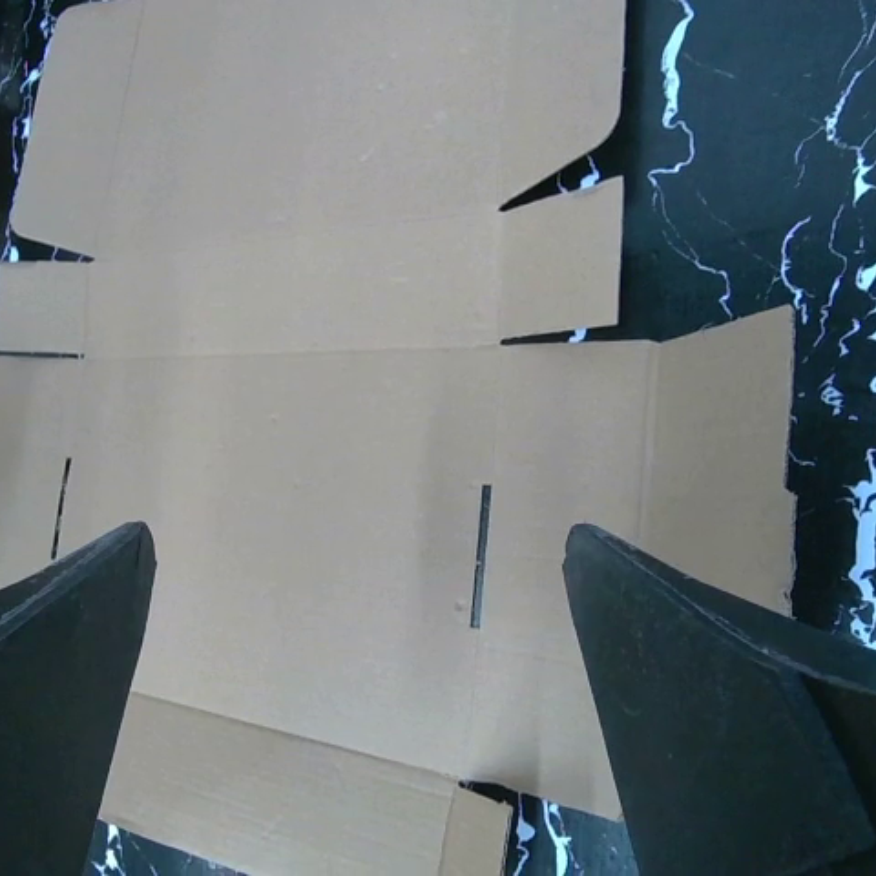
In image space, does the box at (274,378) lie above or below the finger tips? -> In the camera image, the box at (274,378) is above the finger tips.
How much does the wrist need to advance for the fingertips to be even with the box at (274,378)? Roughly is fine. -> I'd say 18cm.
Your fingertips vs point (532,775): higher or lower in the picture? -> In the picture, the fingertips appear higher than point (532,775).
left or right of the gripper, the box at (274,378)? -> Hmm, left.
